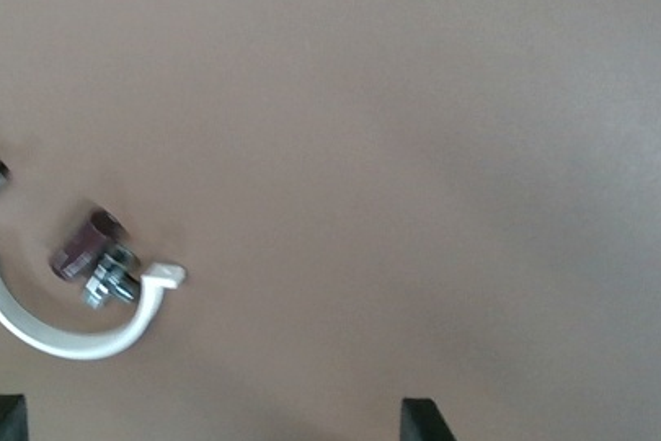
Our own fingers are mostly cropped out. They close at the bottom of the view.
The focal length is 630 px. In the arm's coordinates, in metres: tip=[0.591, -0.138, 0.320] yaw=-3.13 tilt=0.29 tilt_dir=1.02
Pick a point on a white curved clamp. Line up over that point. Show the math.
White curved clamp: at (69, 345)
Spot straight below the gripper: (307, 133)
Offset right in the picture ~ -0.208 m
Offset up in the picture ~ -0.194 m
Picture right, in the arm's axes = (cos(yaw), sin(yaw)) = (cos(-3.13), sin(-3.13)) = (-1.000, -0.012)
Picture up, in the arm's axes = (-sin(yaw), cos(yaw)) = (0.012, -1.000)
Move = offset right * picture right + offset up * picture up = -0.208 * (-1.000, -0.012) + (-0.194) * (0.012, -1.000) = (0.206, 0.196) m
New position = tip + move = (0.591, -0.138) + (0.206, 0.196) = (0.797, 0.058) m
Distance to move = sqrt(0.206**2 + 0.196**2) = 0.284 m
Lined up before moving (within 0.02 m)? 0.284 >= 0.02, so no
